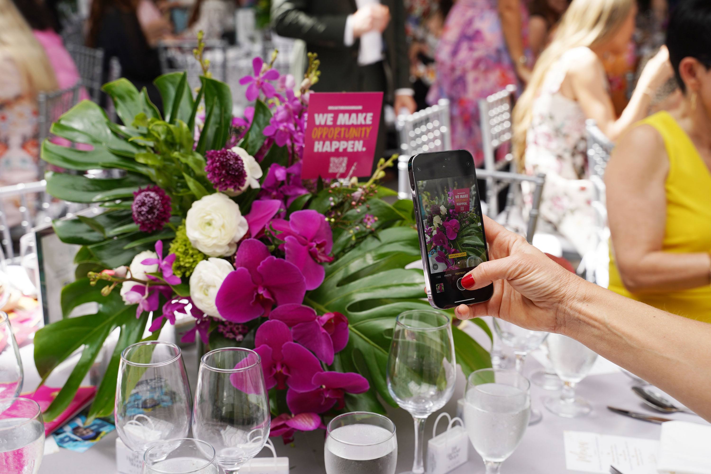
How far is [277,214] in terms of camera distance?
39.5 inches

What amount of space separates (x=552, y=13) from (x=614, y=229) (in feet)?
11.0

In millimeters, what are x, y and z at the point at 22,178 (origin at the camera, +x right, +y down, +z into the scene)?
(-1532, -269, 2855)

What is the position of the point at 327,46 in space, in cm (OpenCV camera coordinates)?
(-11, -77, 252)

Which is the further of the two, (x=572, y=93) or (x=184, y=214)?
(x=572, y=93)

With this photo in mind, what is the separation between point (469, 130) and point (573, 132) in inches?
55.5

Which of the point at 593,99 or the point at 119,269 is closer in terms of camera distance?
the point at 119,269

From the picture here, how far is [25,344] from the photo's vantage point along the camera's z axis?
1.22 metres

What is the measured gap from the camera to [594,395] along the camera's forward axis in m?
1.12

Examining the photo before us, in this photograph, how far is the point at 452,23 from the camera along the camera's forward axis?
385 centimetres

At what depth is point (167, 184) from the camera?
0.99 meters

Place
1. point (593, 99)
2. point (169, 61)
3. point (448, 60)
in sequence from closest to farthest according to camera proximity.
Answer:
point (593, 99) < point (448, 60) < point (169, 61)

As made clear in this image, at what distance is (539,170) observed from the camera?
266 centimetres

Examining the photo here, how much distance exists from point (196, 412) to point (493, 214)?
6.12 ft

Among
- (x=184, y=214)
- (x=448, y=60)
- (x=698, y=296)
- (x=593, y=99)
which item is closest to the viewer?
(x=184, y=214)

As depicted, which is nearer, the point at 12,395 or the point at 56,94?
the point at 12,395

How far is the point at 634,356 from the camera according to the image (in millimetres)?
856

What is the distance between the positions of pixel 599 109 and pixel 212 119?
190cm

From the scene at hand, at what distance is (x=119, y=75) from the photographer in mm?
4184

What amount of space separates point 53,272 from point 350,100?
0.63 meters

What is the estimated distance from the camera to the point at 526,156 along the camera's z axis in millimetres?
2754

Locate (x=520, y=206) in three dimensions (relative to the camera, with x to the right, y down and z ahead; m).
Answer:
(0.81, -0.15, 3.03)

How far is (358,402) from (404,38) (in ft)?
7.70
